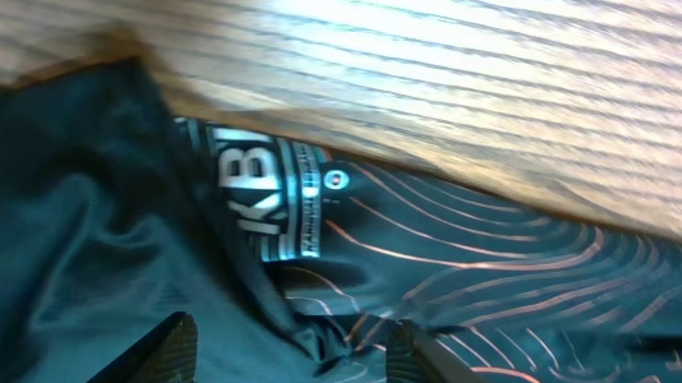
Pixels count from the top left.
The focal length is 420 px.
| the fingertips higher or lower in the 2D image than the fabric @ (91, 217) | lower |
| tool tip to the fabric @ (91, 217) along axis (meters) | 0.045 |
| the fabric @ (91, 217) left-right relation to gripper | left |
